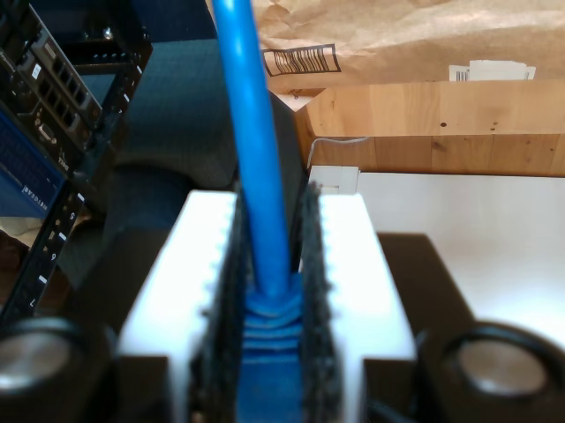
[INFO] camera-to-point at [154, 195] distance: 1123 mm
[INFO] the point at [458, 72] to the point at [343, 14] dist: 119 mm
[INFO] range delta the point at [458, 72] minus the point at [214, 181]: -694 mm
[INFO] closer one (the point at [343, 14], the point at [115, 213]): The point at [343, 14]
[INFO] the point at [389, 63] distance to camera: 494 mm
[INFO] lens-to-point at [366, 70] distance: 509 mm
